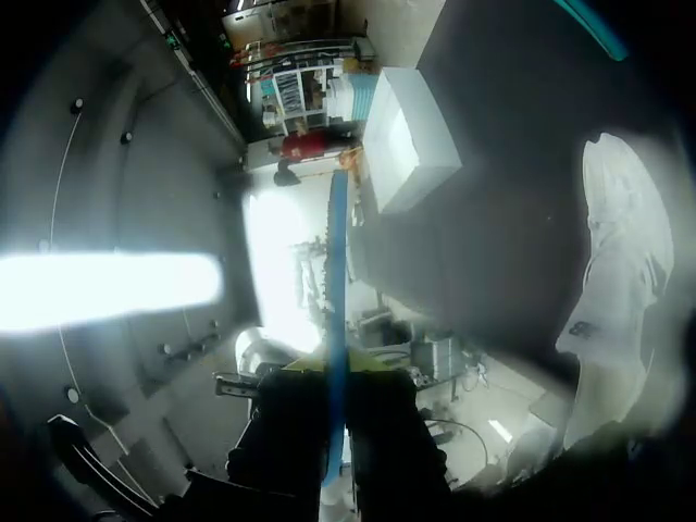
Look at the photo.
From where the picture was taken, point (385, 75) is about 39 centimeters away.
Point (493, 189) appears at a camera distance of 32 centimeters.
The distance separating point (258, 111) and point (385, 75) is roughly 510 centimeters.
